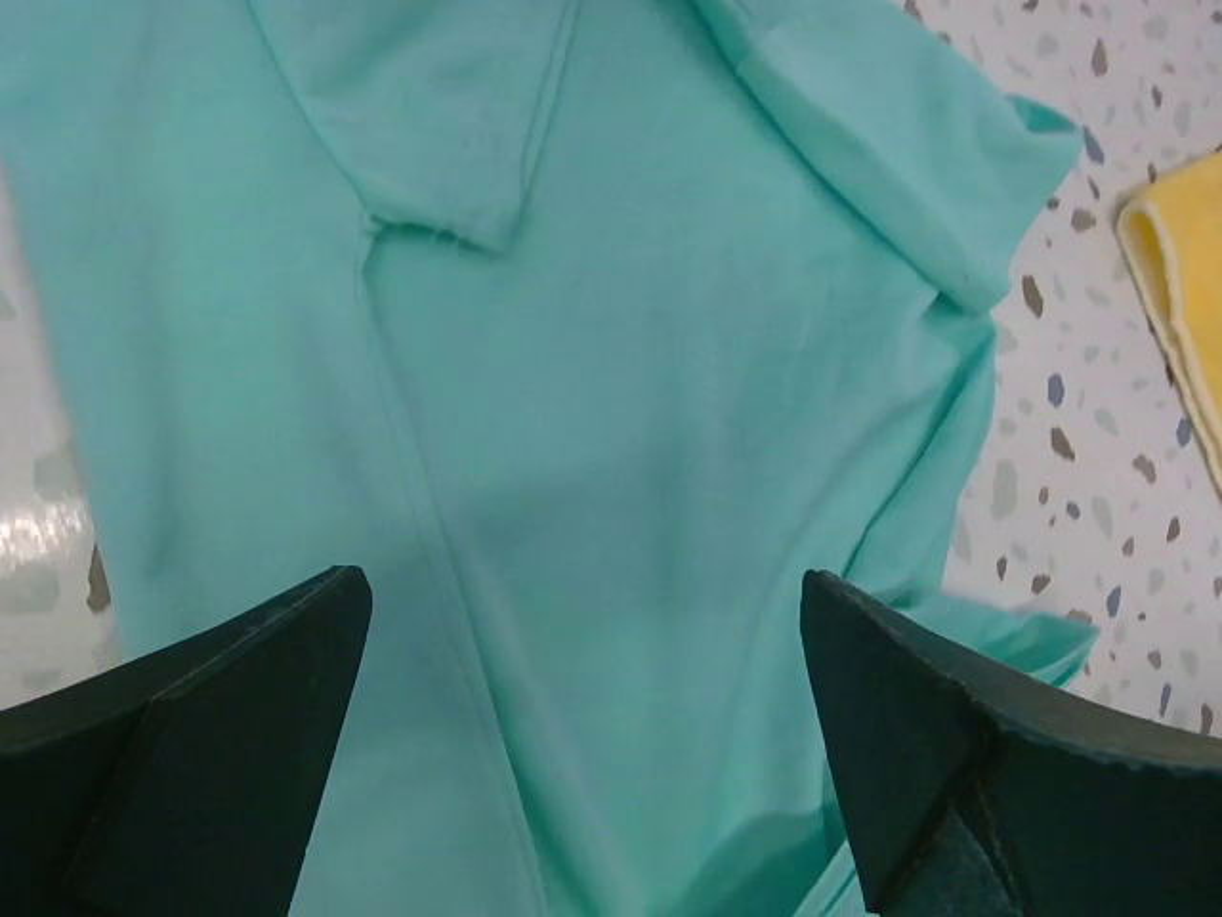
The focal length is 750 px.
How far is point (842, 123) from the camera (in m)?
0.291
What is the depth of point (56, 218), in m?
0.192
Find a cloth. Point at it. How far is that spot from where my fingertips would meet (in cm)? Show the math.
Where the fingertips would meet: pixel (582, 588), depth ≈ 14.8 cm
Cloth: pixel (566, 316), depth ≈ 24.8 cm
Forward = object depth − fingertip depth = 24.8 − 14.8 = 10.0 cm
Right of the fingertips ≈ -1.1 cm
Down from the fingertips ≈ -7.4 cm
Straight-line distance = √(forward² + right² + down²) = √(10.0² + (-1.1)² + (-7.4)²) = 12.5 cm
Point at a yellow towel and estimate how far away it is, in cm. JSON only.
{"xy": [1169, 228], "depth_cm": 38.0}
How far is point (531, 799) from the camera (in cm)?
22.4
